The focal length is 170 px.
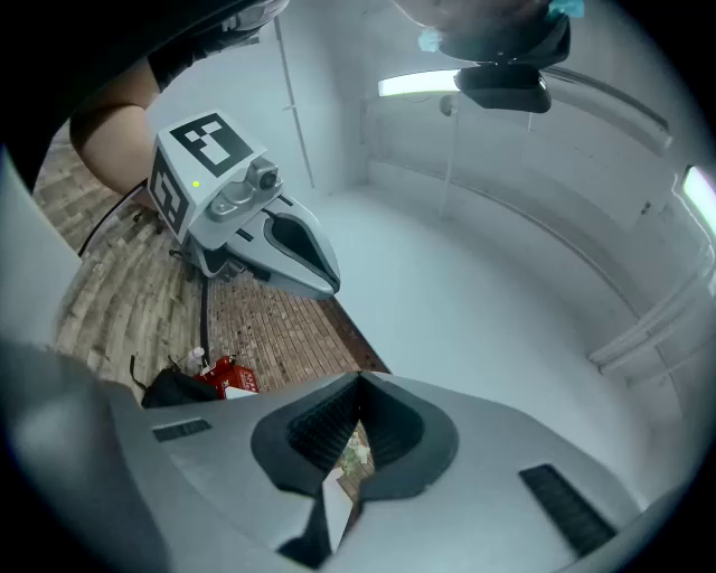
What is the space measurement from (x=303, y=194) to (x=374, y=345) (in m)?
2.436

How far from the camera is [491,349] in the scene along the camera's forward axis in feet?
3.109

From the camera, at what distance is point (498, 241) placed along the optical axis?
1481 millimetres

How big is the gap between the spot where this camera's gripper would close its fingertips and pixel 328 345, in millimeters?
1229

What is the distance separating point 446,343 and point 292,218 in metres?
1.171

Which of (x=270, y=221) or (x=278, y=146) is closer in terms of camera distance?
(x=270, y=221)

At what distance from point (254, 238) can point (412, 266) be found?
4.757 ft

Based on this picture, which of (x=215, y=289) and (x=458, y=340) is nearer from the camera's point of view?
(x=458, y=340)

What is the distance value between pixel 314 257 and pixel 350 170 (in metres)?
3.012

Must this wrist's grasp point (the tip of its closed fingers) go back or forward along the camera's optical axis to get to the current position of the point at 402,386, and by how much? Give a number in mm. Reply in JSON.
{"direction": "back", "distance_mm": 20}

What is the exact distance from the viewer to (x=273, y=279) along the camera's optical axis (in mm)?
137

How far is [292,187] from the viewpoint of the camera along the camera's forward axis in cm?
218.8

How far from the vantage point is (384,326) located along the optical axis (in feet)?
3.762

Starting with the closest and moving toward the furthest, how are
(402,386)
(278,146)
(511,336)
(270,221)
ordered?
(402,386)
(270,221)
(511,336)
(278,146)

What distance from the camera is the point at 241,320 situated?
4.706 ft

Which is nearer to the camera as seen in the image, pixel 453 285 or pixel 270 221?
pixel 270 221

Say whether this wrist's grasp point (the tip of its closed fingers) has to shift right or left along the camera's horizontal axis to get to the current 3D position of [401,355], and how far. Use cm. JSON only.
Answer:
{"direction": "right", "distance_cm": 26.6}

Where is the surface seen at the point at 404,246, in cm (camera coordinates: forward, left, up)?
(163.1, -44.1, 40.6)

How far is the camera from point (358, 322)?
3.878ft

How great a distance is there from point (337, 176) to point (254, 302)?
2269 mm

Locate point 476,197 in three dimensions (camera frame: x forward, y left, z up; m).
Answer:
(1.460, -1.225, 0.953)

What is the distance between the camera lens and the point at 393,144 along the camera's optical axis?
6.491ft

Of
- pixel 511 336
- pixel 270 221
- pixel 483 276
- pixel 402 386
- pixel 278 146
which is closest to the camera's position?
pixel 402 386

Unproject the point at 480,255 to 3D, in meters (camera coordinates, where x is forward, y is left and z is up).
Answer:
(1.469, -1.203, 0.318)

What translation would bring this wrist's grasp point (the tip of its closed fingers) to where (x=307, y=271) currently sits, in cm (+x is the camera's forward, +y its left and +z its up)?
(3.9, 4.0, 6.7)

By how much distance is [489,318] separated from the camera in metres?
1.084

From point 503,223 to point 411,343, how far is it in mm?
1531
